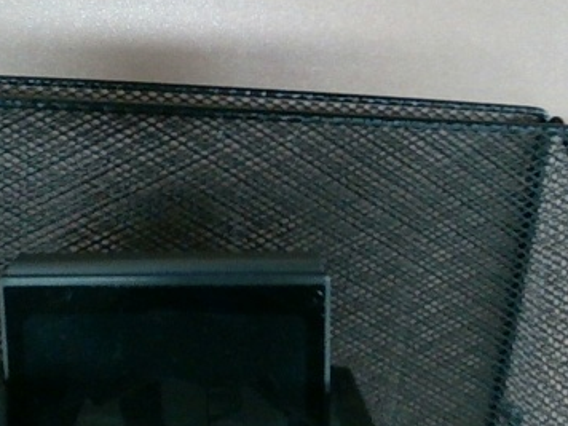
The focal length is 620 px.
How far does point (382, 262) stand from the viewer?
0.265 metres

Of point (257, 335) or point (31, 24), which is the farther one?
point (31, 24)

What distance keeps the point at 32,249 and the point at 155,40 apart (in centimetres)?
9.4

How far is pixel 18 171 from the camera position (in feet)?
0.734

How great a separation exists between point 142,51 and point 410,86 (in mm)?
107

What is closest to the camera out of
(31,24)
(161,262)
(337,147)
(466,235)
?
(161,262)

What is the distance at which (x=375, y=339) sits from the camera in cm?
27.4

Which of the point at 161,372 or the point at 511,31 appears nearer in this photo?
the point at 161,372

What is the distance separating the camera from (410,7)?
0.241 meters

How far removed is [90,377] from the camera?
0.134m

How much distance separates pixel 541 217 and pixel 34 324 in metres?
0.211

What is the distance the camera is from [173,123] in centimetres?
23.1

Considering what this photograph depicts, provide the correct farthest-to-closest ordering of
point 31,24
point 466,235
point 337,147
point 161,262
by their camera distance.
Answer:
point 466,235, point 337,147, point 31,24, point 161,262

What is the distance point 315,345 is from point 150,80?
132 mm

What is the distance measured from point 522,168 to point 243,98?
120 mm

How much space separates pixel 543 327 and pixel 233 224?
0.434 feet

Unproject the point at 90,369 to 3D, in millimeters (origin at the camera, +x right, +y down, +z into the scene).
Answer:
(-43, 34, 134)

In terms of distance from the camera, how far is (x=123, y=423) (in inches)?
5.37

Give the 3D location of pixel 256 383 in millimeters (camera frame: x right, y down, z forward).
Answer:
(-6, 37, 138)

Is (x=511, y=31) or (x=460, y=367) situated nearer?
(x=511, y=31)

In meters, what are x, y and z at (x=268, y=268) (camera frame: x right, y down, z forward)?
(-0.004, 0.012, 0.134)

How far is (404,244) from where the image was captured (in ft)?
0.870

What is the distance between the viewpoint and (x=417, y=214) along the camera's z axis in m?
0.262
